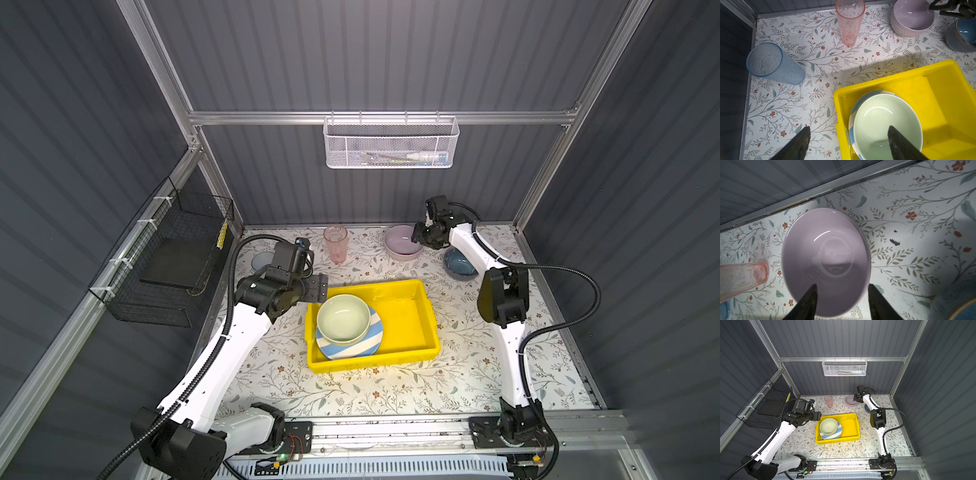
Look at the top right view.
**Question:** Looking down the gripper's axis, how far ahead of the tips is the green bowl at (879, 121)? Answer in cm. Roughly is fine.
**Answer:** 12 cm

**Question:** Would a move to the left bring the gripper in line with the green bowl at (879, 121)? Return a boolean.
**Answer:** False

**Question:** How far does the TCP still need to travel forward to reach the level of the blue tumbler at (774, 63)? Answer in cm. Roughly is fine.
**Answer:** 21 cm

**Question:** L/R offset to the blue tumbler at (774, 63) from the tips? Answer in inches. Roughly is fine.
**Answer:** 9 in left

